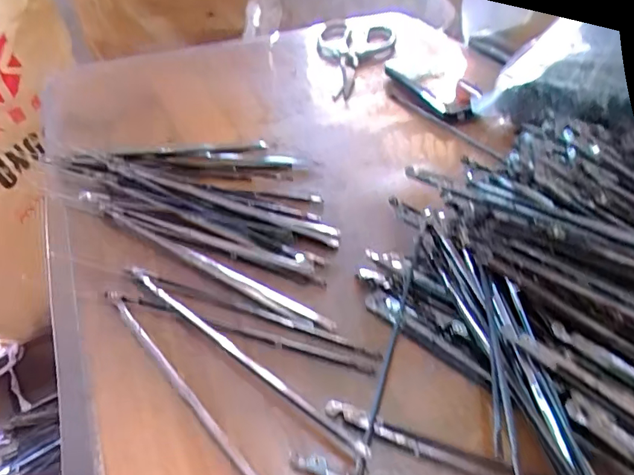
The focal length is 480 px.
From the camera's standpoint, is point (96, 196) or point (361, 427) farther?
point (96, 196)

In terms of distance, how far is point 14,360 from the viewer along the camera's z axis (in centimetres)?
87.7

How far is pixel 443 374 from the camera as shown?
0.252 meters

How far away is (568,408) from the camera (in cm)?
21.4

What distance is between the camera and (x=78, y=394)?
0.815 feet

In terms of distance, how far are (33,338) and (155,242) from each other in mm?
715

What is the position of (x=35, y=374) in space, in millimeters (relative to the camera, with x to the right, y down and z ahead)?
(-514, 250, 877)

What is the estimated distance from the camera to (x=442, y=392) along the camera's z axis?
245 millimetres

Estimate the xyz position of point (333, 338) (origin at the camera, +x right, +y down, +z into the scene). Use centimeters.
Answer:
(0.9, 5.6, 26.7)

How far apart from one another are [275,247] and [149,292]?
84 millimetres

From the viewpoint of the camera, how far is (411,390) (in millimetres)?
250

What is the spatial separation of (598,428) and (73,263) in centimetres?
30.5

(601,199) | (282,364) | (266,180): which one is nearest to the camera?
(282,364)

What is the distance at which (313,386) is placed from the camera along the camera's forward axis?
0.246m

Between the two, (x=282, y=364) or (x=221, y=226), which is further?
(x=221, y=226)

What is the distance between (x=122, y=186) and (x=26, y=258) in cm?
52.3

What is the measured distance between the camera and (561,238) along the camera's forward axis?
264 millimetres

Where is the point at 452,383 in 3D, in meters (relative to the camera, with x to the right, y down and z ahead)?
(0.070, 0.075, 0.247)

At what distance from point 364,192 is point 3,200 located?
65.5cm

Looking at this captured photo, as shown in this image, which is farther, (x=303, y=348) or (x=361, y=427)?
(x=303, y=348)

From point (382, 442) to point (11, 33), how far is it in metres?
0.952

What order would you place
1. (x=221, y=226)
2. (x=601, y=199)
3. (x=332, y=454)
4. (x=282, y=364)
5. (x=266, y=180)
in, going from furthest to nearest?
(x=266, y=180)
(x=221, y=226)
(x=601, y=199)
(x=282, y=364)
(x=332, y=454)

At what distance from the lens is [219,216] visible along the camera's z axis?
1.123 feet
